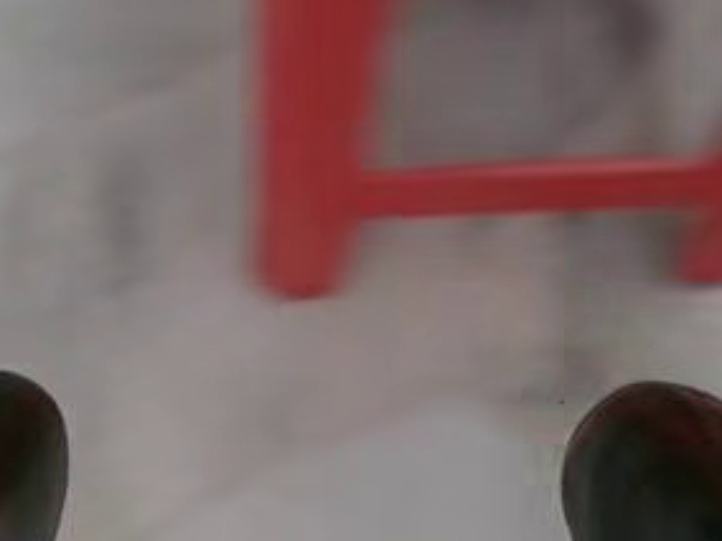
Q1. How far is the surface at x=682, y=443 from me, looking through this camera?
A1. 9.0 cm or so.

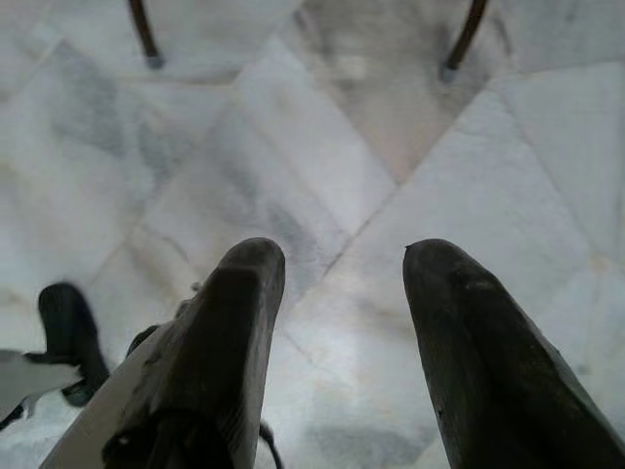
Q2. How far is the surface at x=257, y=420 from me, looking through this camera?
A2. 7.3 cm or so.

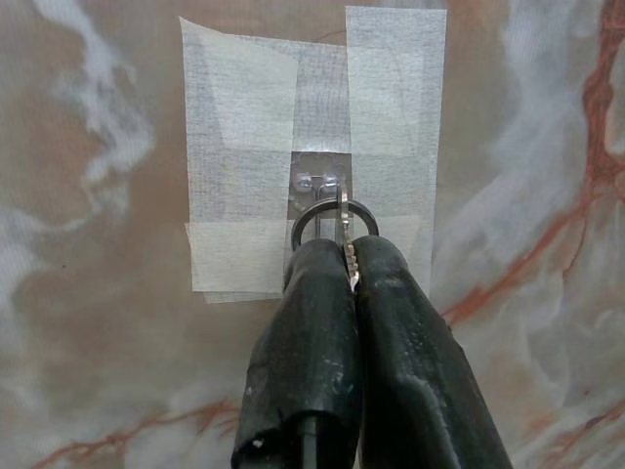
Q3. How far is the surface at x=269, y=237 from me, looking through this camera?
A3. 14.4 cm or so.

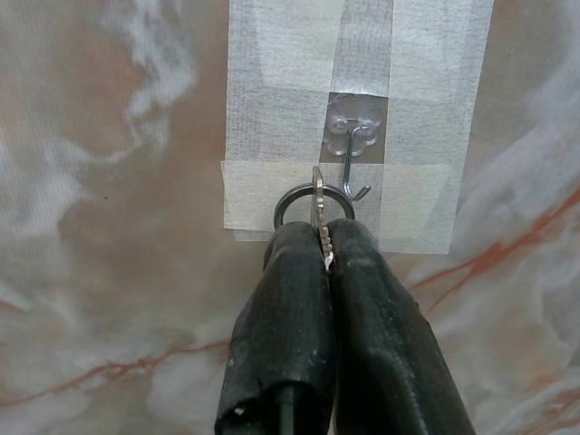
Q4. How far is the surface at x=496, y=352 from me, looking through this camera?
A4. 20.2 cm or so.

